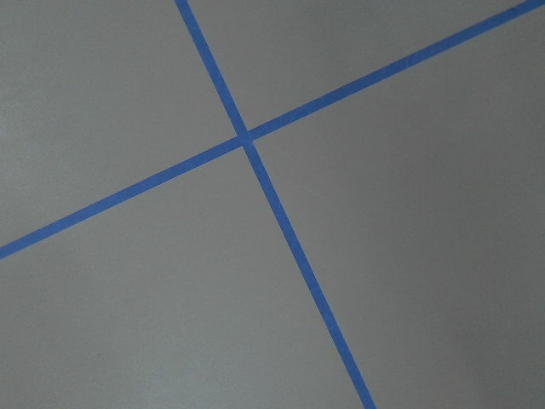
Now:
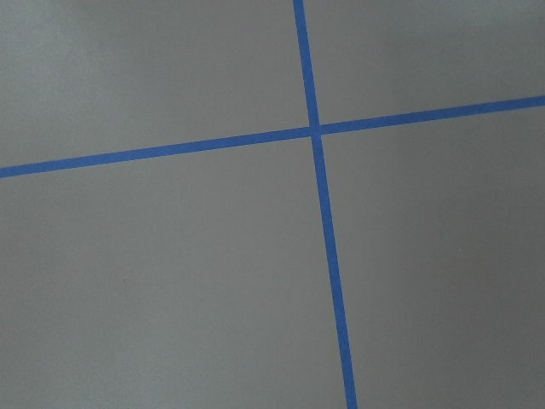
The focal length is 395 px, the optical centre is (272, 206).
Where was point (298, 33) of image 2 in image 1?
[194, 39]
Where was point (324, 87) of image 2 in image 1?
[240, 88]
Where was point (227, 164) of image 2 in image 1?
[165, 202]
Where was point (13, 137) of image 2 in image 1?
out of view
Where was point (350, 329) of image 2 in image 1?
[343, 329]
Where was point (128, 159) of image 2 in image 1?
[61, 228]
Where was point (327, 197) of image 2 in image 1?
[279, 203]
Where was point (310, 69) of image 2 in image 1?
[219, 74]
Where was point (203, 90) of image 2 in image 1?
[114, 132]
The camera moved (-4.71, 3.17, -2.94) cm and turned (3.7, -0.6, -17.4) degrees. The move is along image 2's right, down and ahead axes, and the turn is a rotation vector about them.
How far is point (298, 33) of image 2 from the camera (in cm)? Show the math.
Match in image 1: (194, 39)
Lens distortion: small
Corrected for the turn = (194, 39) rotated by (-3.7, 0.6, 17.4) degrees = (248, 54)
Shift in x = 248 - 298 = -50 px
Pixels from centre = 248 - 272 = -24 px
Depth = (focal length * move right - pixels from centre * move ahead) / shift = (395 * (-4.71) - (-24) * (-2.94)) / (-50) = (-1860.45 - 70.56) / (-50) = -1931.01 / (-50) = 38.6 cm
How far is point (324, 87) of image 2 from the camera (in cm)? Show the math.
Match in image 1: (240, 88)
Lens distortion: small
Corrected for the turn = (240, 88) rotated by (-3.7, 0.6, 17.4) degrees = (277, 112)
Shift in x = 277 - 324 = -47 px
Pixels from centre = 277 - 272 = 5 px
Depth = (focal length * move right - pixels from centre * move ahead) / shift = (395 * (-4.71) - 5 * (-2.94)) / (-47) = (-1860.45 - (-14.7)) / (-47) = -1845.75 / (-47) = 39.3 cm
